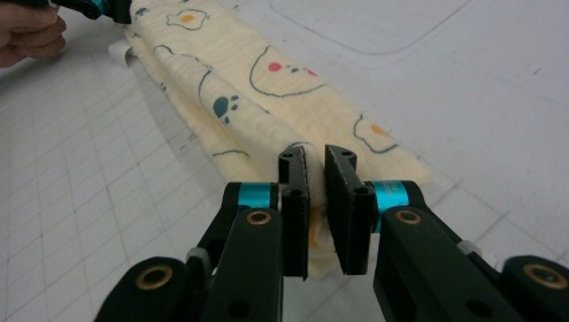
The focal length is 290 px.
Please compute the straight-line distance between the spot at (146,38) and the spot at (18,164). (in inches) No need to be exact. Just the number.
6
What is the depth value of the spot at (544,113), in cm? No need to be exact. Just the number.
13
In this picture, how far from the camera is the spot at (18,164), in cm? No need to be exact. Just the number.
23
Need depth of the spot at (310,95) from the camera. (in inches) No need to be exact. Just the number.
6
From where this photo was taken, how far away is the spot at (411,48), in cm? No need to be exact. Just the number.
17
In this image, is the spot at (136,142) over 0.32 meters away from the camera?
no
